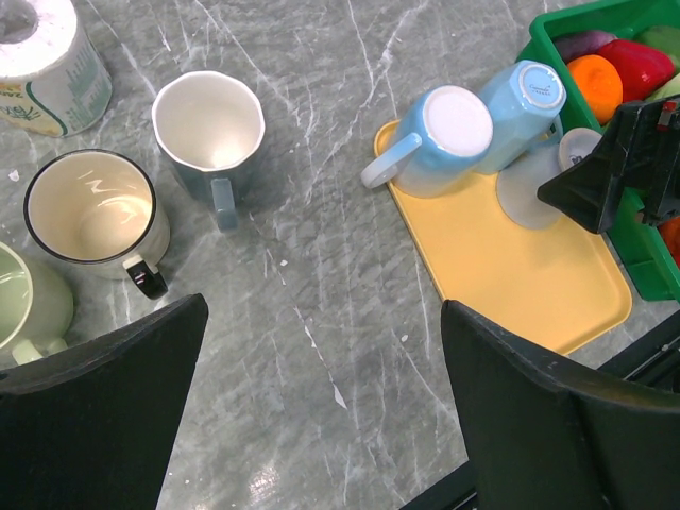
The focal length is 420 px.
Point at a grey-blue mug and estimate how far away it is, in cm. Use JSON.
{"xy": [207, 122], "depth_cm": 33.7}
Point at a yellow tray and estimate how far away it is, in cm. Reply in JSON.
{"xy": [542, 288], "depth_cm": 46.3}
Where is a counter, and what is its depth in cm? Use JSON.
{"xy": [319, 244], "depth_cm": 42.3}
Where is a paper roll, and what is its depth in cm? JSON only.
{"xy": [43, 48], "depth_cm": 31.3}
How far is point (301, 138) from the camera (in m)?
0.445
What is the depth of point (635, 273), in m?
0.485
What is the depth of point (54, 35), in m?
0.317
